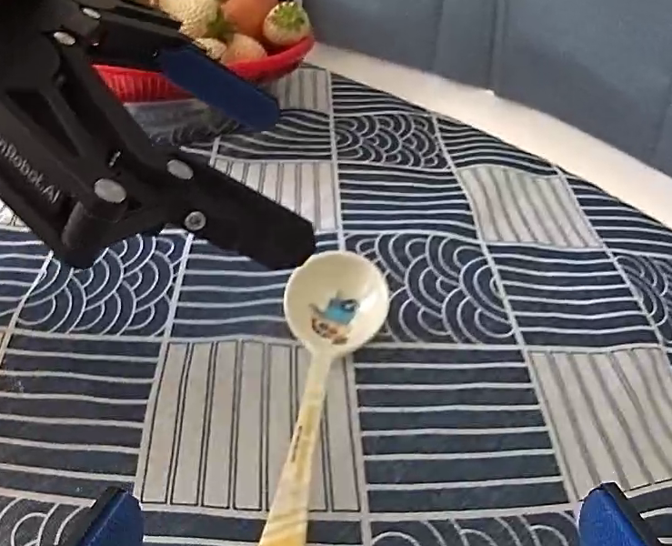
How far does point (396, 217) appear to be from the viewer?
29.1 cm

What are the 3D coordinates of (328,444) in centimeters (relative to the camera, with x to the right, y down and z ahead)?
(-0.3, 5.8, 18.4)

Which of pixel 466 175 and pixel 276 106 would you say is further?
pixel 466 175

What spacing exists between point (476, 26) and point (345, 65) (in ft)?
0.457

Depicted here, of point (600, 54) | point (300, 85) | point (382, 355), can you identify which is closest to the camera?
point (382, 355)

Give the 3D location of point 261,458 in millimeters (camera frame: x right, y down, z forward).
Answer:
(-25, 61, 179)

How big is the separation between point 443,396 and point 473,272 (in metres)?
0.079

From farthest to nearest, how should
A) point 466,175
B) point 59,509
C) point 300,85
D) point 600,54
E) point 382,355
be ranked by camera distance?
point 300,85 → point 600,54 → point 466,175 → point 382,355 → point 59,509

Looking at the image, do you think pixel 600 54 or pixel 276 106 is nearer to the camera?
pixel 276 106

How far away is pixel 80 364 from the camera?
20.4 cm

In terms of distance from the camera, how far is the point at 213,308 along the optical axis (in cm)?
23.4

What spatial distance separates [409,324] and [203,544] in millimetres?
123

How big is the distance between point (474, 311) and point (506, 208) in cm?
9.6

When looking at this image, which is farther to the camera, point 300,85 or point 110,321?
point 300,85

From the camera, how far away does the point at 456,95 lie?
1.468 ft

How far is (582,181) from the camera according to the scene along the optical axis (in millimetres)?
342

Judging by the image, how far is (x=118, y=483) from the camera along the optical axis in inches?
6.53

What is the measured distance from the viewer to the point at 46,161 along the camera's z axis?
102 millimetres

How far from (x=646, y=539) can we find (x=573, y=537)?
92 millimetres

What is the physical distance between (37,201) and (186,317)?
0.127 metres

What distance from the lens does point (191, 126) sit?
0.334 meters

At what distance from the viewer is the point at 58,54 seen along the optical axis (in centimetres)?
13.3

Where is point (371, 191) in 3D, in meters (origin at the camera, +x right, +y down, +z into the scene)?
(0.020, -0.046, 0.314)
